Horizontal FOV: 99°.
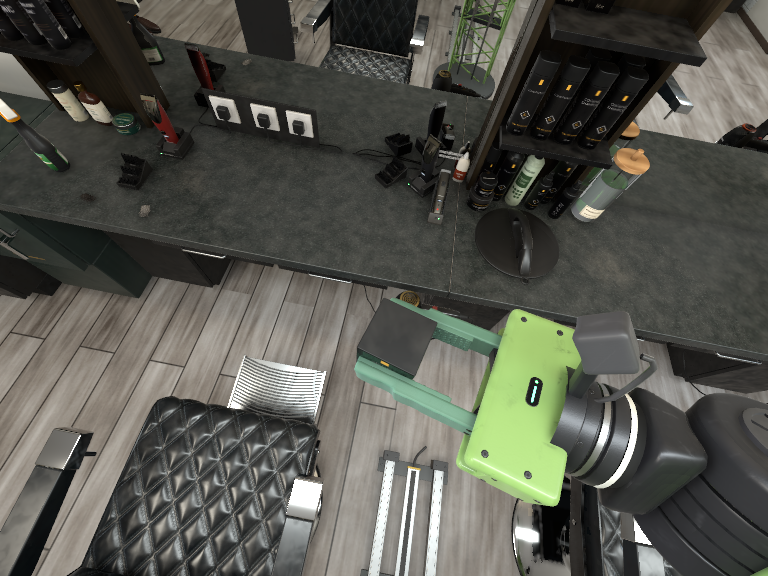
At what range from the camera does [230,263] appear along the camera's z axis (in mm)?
1928

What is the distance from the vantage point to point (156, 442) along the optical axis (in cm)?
99.4

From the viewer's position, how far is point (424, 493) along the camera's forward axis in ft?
4.833

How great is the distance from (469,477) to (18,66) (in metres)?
2.366

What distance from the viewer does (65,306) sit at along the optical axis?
1.727 m

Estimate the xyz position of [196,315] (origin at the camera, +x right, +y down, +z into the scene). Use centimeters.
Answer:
(-101.4, 14.9, 176.5)

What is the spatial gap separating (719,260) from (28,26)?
216.4cm

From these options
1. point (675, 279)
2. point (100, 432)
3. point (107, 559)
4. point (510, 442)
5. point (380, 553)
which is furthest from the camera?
point (100, 432)

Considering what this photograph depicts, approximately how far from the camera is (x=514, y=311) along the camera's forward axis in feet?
0.773

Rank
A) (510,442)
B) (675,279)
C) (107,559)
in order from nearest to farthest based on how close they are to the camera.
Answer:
1. (510,442)
2. (107,559)
3. (675,279)

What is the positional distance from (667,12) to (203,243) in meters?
1.263

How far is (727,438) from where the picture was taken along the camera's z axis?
17.1 cm

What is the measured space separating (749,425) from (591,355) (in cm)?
10.5

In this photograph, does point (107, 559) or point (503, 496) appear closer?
point (107, 559)

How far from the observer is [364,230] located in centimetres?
103.3

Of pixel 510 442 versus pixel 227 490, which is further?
pixel 227 490

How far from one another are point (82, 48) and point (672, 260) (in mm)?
1891

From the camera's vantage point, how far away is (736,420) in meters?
0.183

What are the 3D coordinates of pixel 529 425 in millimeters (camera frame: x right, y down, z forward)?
(87, 82, 195)

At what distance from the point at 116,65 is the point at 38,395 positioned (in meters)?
1.523

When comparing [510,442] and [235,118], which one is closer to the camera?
[510,442]

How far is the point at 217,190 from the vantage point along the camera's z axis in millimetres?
1057

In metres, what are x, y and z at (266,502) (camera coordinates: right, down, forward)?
(-0.342, 0.625, 0.951)
